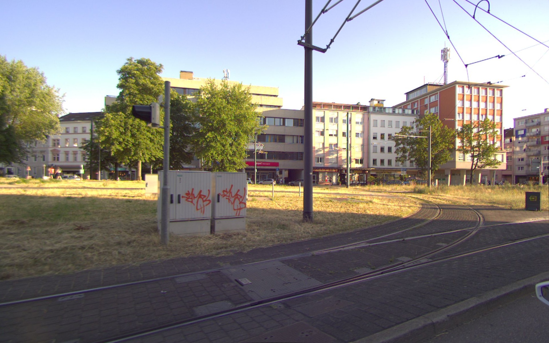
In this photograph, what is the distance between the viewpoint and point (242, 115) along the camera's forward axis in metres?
42.0

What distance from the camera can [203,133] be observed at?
43.1 m

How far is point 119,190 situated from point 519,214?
61.9ft

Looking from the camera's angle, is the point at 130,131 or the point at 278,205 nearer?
the point at 278,205

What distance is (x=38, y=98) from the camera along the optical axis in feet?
149

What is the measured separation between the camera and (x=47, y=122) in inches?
2072

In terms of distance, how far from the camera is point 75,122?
75406mm

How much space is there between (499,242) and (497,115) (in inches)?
3024

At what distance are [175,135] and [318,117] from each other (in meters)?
32.7

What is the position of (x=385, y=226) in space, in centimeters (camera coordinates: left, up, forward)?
(-322, -152, 837)

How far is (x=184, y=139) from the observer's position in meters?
47.4

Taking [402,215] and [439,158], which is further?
[439,158]

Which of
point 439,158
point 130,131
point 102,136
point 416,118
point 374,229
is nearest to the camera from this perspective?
point 374,229

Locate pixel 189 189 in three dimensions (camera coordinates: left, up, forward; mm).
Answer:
(1988, -353, 6417)

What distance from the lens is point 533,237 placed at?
277 inches

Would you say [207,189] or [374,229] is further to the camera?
[374,229]

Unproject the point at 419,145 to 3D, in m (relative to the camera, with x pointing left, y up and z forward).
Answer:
(-27.63, 5.11, 54.27)

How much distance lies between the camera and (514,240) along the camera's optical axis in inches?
264

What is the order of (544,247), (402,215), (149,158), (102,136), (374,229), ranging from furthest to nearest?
(149,158), (102,136), (402,215), (374,229), (544,247)

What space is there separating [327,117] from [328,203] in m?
53.5

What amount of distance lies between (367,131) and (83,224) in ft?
215

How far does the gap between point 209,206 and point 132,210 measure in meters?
3.58

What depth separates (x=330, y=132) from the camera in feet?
210
